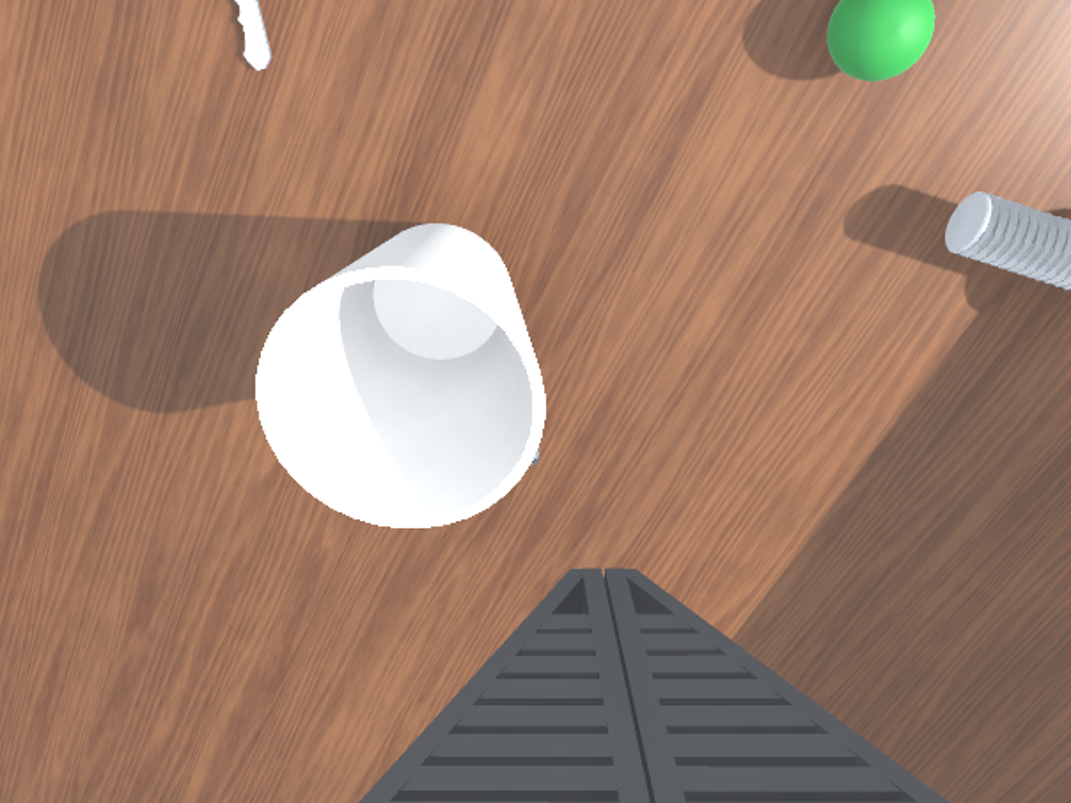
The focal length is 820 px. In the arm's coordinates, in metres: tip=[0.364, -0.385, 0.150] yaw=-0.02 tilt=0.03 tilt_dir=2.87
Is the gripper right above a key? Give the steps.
Key: at (247, 4)
Spot straight below the gripper: (561, 216)
Gap right in the picture ≈ -0.096 m
Gap up in the picture ≈ 0.065 m
Picture right, in the arm's axes = (cos(yaw), sin(yaw)) = (cos(-0.02), sin(-0.02)) = (1.000, -0.020)
Picture up, in the arm's axes = (-sin(yaw), cos(yaw)) = (0.020, 1.000)
Move = gap right * picture right + gap up * picture up = -0.096 * (1.000, -0.020) + 0.065 * (0.020, 1.000) = (-0.095, 0.067) m
Goal = tip + move = (0.364, -0.385) + (-0.095, 0.067) = (0.269, -0.318) m
Distance to move = sqrt((-0.095)^2 + 0.067^2) = 0.116 m
Lined up (within 0.02 m)? 0.116 >= 0.02, so no
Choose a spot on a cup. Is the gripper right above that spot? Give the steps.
Cup: at (405, 383)
Spot straight below the gripper: (561, 216)
Gap right in the picture ≈ -0.052 m
Gap up in the picture ≈ -0.051 m
Picture right, in the arm's axes = (cos(yaw), sin(yaw)) = (cos(-0.02), sin(-0.02)) = (1.000, -0.020)
Picture up, in the arm's axes = (-sin(yaw), cos(yaw)) = (0.020, 1.000)
Move = gap right * picture right + gap up * picture up = -0.052 * (1.000, -0.020) + (-0.051) * (0.020, 1.000) = (-0.053, -0.050) m
Goal = tip + move = (0.364, -0.385) + (-0.053, -0.050) = (0.311, -0.435) m
Distance to move = sqrt((-0.053)^2 + (-0.050)^2) = 0.073 m
Lined up (within 0.02 m)? 0.073 >= 0.02, so no
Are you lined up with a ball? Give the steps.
Ball: at (880, 27)
Spot straight below the gripper: (561, 216)
Gap right in the picture ≈ 0.084 m
Gap up in the picture ≈ 0.057 m
Picture right, in the arm's axes = (cos(yaw), sin(yaw)) = (cos(-0.02), sin(-0.02)) = (1.000, -0.020)
Picture up, in the arm's axes = (-sin(yaw), cos(yaw)) = (0.020, 1.000)
Move = gap right * picture right + gap up * picture up = 0.084 * (1.000, -0.020) + 0.057 * (0.020, 1.000) = (0.085, 0.055) m
Goal = tip + move = (0.364, -0.385) + (0.085, 0.055) = (0.449, -0.330) m
Distance to move = sqrt(0.085^2 + 0.055^2) = 0.101 m
Lined up (within 0.02 m)? 0.101 >= 0.02, so no
